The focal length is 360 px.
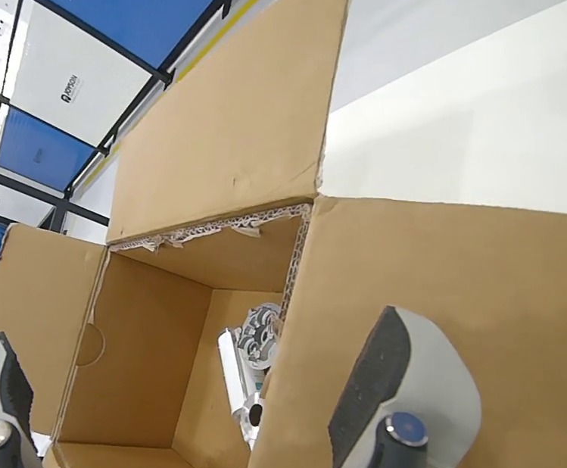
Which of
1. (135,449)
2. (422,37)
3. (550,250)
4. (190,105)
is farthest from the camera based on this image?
(422,37)

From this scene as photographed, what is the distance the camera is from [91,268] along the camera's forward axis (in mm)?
398

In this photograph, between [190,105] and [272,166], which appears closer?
[272,166]

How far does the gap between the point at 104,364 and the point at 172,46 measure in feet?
9.41

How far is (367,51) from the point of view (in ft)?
4.93

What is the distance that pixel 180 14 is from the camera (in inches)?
99.88

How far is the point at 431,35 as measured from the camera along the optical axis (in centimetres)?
130.9

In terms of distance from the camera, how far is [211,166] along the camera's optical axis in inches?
10.24

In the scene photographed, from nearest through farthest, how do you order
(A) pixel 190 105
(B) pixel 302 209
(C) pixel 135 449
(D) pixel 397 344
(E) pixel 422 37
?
(D) pixel 397 344, (B) pixel 302 209, (A) pixel 190 105, (C) pixel 135 449, (E) pixel 422 37

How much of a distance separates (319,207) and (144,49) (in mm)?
3120

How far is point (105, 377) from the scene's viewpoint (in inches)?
15.44

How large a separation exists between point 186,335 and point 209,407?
10.0 cm

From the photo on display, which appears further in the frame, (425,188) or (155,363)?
(155,363)

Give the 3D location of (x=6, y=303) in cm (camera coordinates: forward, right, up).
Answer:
(36.8, -32.5, -8.0)

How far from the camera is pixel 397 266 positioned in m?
0.17

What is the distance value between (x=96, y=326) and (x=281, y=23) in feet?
1.16

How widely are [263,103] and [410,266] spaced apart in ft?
0.43

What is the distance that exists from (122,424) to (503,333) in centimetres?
43.0

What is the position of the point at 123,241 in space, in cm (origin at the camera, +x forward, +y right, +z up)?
(36.8, -17.0, -1.0)

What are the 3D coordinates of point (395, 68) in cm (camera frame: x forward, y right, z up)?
(136.6, 35.5, 52.8)

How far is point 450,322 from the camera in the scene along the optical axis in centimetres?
15.1

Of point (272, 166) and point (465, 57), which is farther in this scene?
point (465, 57)

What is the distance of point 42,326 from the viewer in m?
0.37
